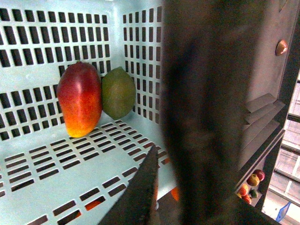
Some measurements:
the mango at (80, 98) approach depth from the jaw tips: 6.5 in
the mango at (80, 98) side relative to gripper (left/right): left
